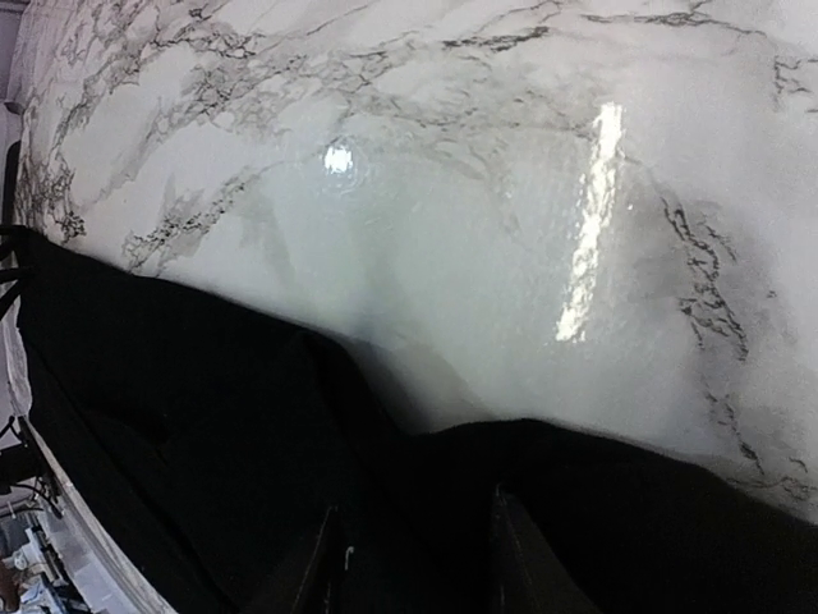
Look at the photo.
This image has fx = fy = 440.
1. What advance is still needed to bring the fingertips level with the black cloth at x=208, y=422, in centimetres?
8.4
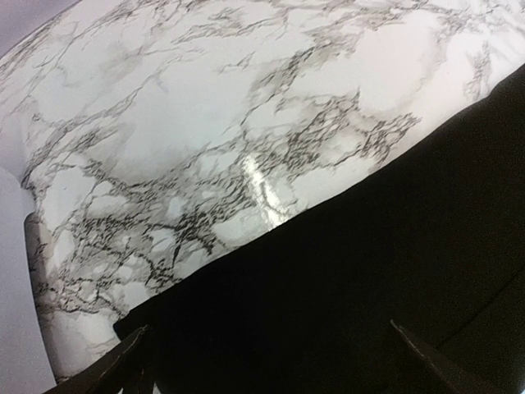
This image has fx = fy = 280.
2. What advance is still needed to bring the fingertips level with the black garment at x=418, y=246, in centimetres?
8.2
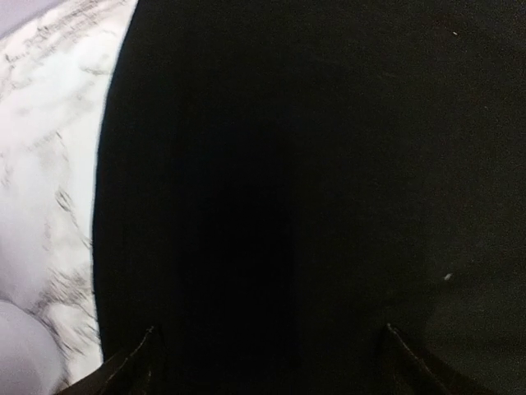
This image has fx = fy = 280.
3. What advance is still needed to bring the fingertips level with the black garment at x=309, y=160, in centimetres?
3.9
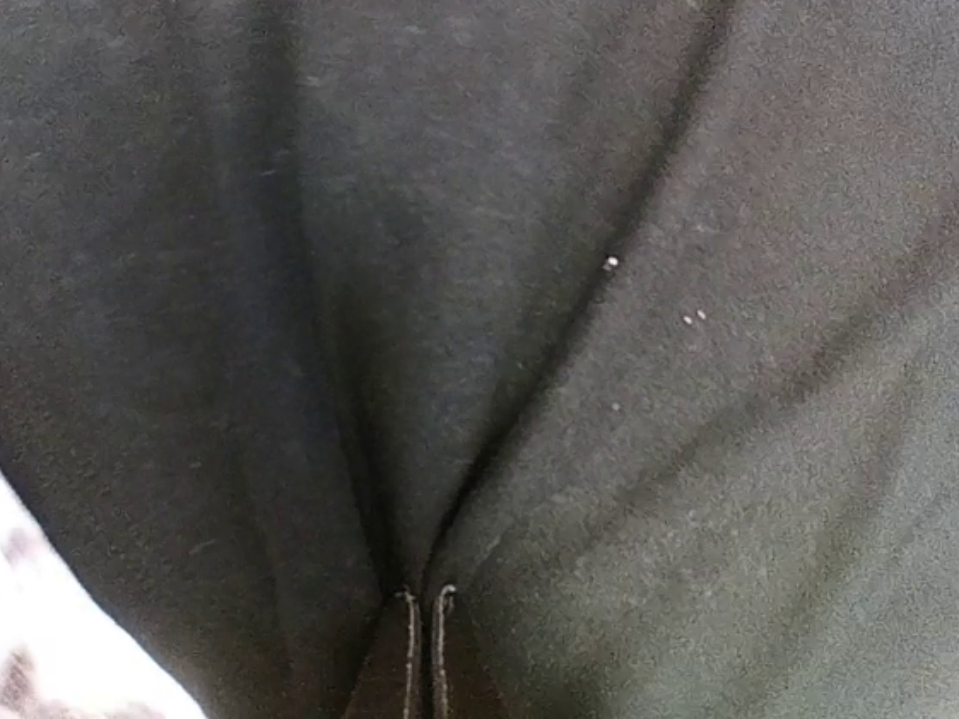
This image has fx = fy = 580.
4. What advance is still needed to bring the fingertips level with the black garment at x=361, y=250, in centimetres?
2.6
